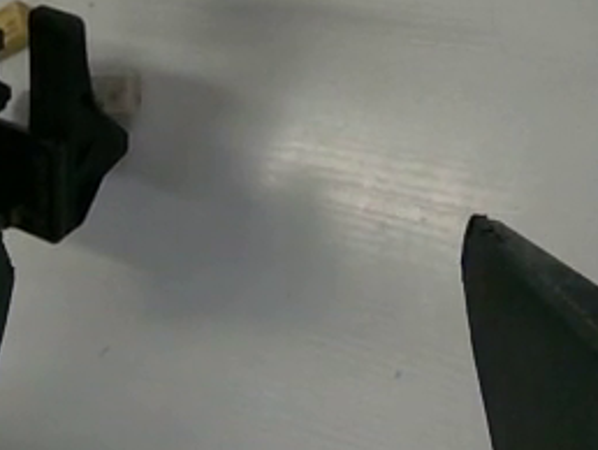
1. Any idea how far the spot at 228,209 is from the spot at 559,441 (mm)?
About 336 mm.
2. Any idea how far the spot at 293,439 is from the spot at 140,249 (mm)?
About 116 mm.
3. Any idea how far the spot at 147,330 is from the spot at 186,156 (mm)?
About 86 mm.
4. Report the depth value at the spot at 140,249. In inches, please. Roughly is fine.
About 18 in.
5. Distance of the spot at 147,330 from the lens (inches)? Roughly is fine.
About 17 in.
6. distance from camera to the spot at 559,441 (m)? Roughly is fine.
About 0.10 m.
